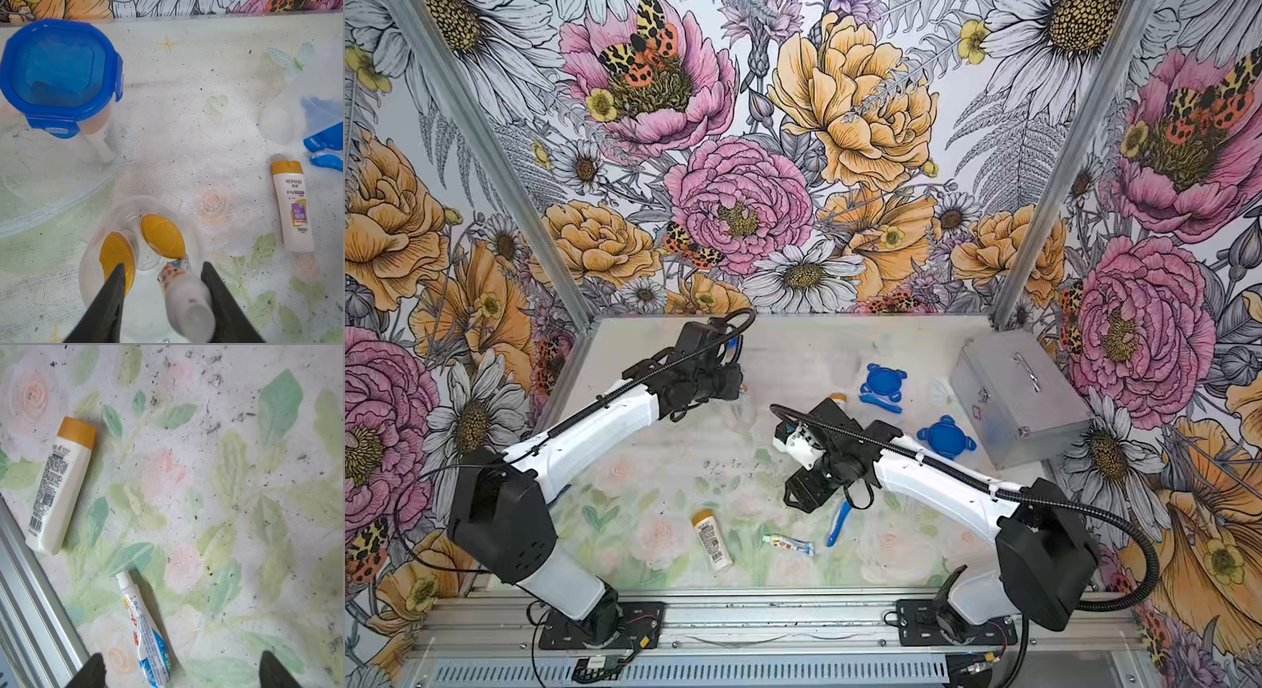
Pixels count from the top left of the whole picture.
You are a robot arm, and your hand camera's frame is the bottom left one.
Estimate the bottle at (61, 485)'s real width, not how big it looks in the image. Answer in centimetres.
3.5 cm

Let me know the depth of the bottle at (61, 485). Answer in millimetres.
208 mm

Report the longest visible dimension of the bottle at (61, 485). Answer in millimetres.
117 mm

